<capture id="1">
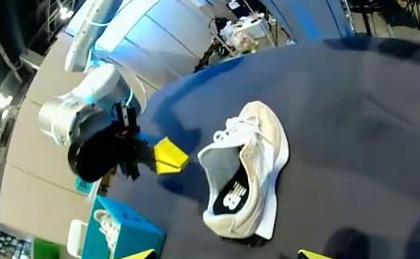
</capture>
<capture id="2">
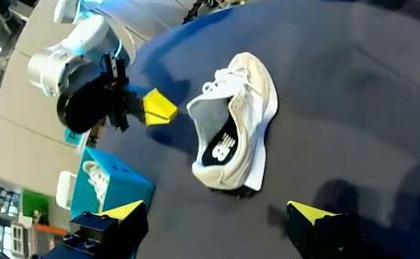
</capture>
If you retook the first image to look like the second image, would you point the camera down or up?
down
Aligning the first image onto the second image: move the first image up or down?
up
